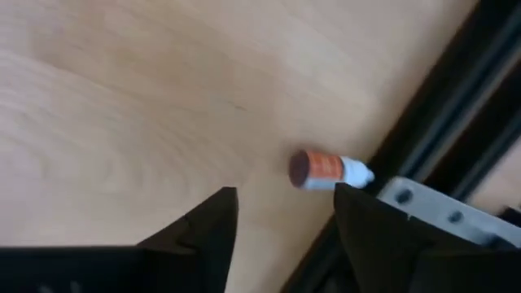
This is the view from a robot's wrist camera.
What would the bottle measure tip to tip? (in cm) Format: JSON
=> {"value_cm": 4.3}
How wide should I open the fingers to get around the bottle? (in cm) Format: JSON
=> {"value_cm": 1.6}
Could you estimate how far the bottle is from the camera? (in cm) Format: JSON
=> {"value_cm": 11.9}
